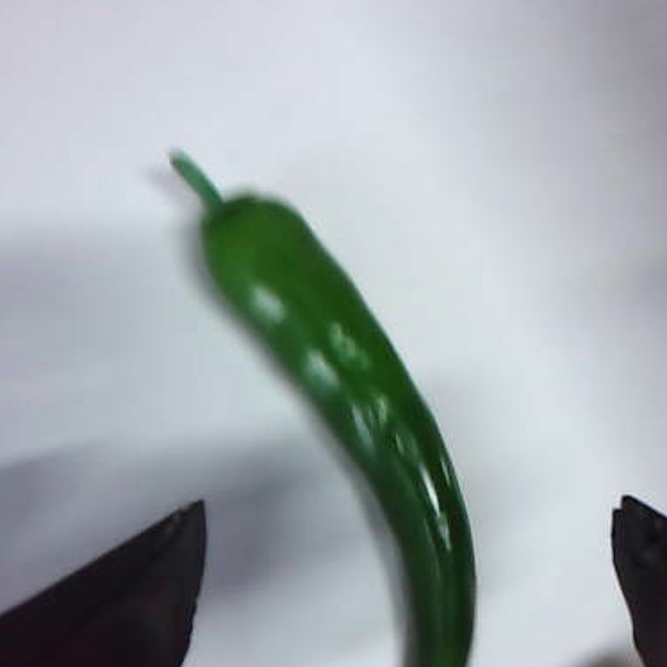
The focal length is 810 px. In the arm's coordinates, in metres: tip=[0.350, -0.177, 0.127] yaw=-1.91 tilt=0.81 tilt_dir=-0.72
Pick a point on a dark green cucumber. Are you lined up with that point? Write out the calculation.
Dark green cucumber: at (364, 418)
Going straight down, the gripper lands at: (274, 589)
Error right in the picture ≈ 0.015 m
Error up in the picture ≈ 0.041 m
Picture right, in the arm's axes = (cos(yaw), sin(yaw)) = (cos(-1.91), sin(-1.91)) = (-0.333, -0.943)
Picture up, in the arm's axes = (-sin(yaw), cos(yaw)) = (0.943, -0.333)
Move = error right * picture right + error up * picture up = 0.015 * (-0.333, -0.943) + 0.041 * (0.943, -0.333) = (0.034, -0.028) m
Target = tip + move = (0.350, -0.177) + (0.034, -0.028) = (0.384, -0.205) m
Length of the move = sqrt(0.034^2 + (-0.028)^2) = 0.044 m
Lined up (within 0.02 m)? 0.044 >= 0.02, so no
